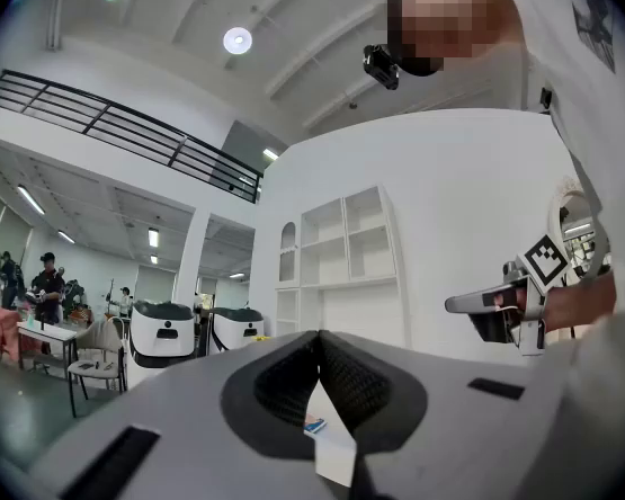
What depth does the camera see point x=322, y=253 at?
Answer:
1.49 meters
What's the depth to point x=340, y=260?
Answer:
1.38 meters
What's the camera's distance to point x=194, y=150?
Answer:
2.17 meters
